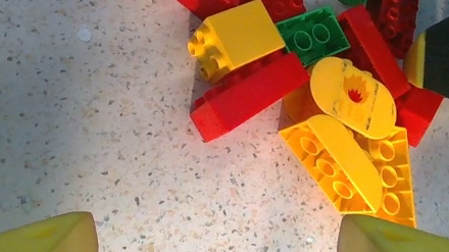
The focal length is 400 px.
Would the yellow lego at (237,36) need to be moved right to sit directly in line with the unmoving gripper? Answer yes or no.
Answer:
No
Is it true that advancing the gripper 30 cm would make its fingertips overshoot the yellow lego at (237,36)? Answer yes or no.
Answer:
Yes
